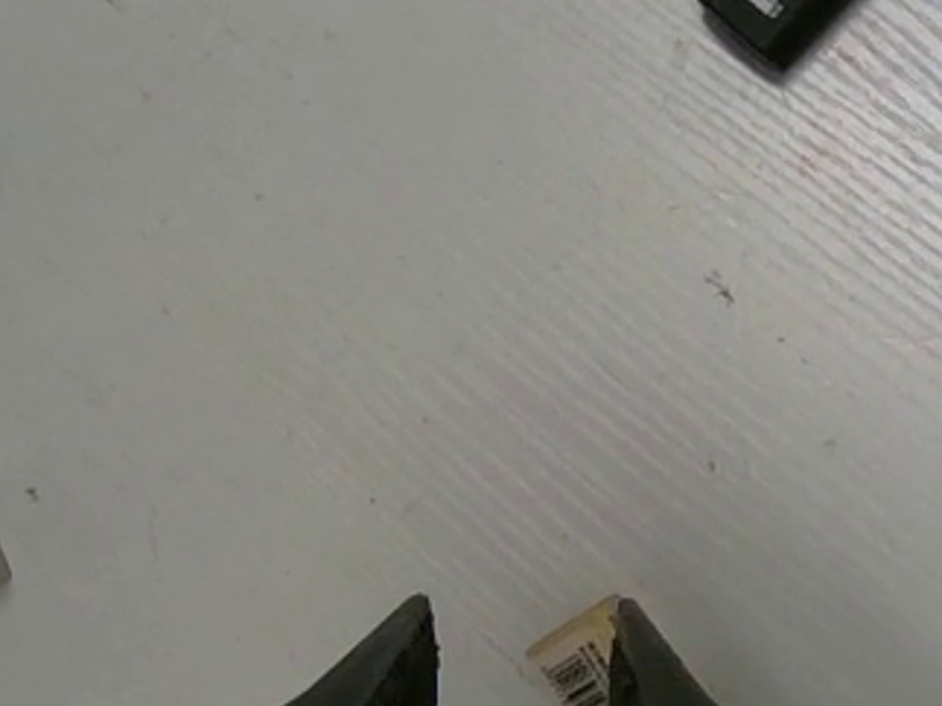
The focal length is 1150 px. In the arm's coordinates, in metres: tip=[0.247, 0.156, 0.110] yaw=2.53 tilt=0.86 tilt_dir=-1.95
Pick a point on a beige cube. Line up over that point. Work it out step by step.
Beige cube: pixel (575, 652)
Going straight down, the gripper lands at: (658, 552)
Error right in the image ≈ -0.015 m
Error up in the image ≈ -0.020 m
Image right, in the arm's axes = (cos(yaw), sin(yaw)) = (cos(2.53), sin(2.53)) = (-0.819, 0.574)
Image up, in the arm's axes = (-sin(yaw), cos(yaw)) = (-0.574, -0.819)
Move = error right × image right + error up × image up = -0.015 × (-0.819, 0.574) + (-0.020) × (-0.574, -0.819) = (0.024, 0.008) m
Target = tip + move = (0.247, 0.156) + (0.024, 0.008) = (0.271, 0.164) m
Distance to move = √(0.024² + 0.008²) = 0.025 m
Lined up to begin with (within 0.02 m)? 0.025 ≥ 0.02, so no
